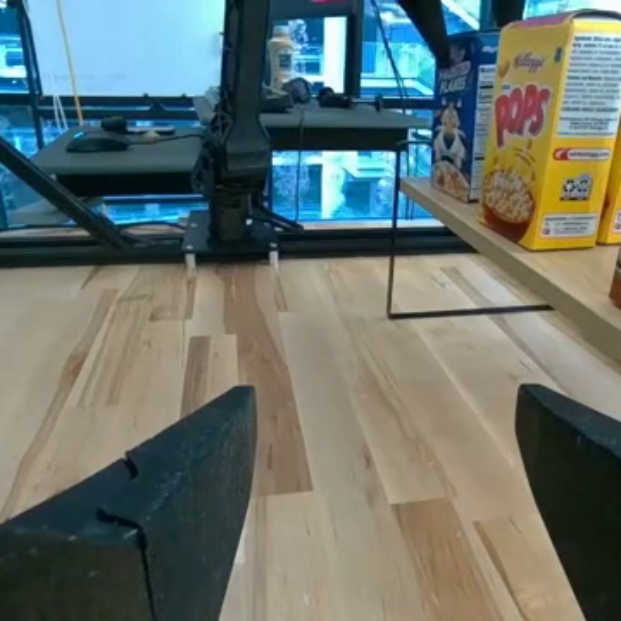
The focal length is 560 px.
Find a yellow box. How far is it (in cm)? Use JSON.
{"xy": [564, 52], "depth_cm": 28.2}
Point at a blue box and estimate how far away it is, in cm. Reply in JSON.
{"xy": [464, 80], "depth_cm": 43.4}
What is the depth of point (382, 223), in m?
0.868
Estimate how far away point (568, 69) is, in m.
0.285
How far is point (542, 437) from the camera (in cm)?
9.3
